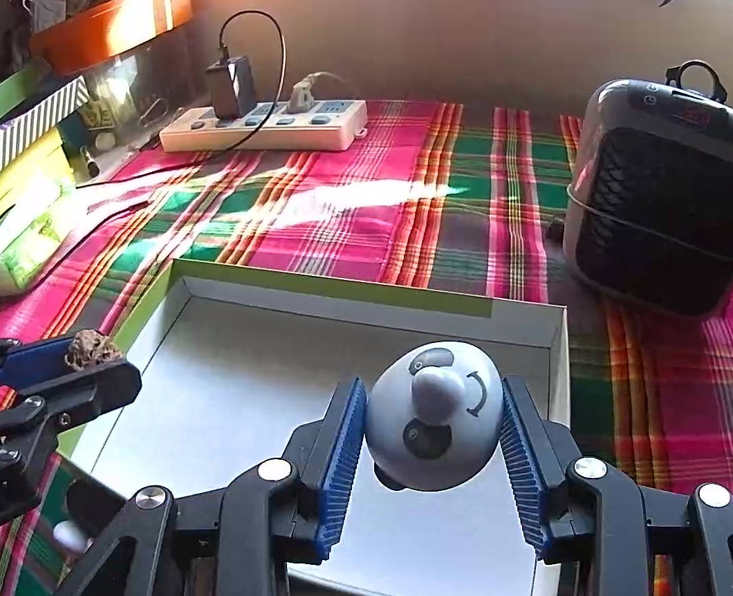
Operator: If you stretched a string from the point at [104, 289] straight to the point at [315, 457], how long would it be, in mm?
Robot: 305 millimeters
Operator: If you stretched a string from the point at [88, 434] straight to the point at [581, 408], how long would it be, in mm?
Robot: 270 millimeters
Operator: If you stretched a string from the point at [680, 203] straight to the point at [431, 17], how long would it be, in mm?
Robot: 419 millimeters
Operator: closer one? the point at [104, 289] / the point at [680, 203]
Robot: The point at [680, 203]
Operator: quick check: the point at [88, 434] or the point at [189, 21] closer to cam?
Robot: The point at [88, 434]
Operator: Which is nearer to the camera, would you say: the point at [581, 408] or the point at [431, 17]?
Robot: The point at [581, 408]
